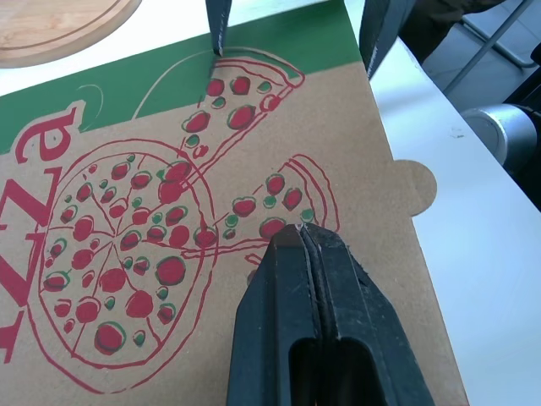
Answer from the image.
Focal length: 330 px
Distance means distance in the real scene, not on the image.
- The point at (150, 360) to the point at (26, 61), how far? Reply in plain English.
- In the real scene, the point at (150, 360) and the point at (26, 61) are separated by 27.5 cm, point to point.
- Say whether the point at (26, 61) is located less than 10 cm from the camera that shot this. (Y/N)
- N
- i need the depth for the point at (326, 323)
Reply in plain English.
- The distance between the lens and the point at (326, 323) is 6.1 cm.
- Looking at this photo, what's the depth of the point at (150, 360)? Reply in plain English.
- The photo places the point at (150, 360) at a depth of 10.0 cm.
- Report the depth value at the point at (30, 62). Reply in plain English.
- Along the camera's viewing axis, the point at (30, 62) is 26.0 cm out.
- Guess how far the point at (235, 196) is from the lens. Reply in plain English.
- In this image, the depth of the point at (235, 196) is roughly 11.9 cm.
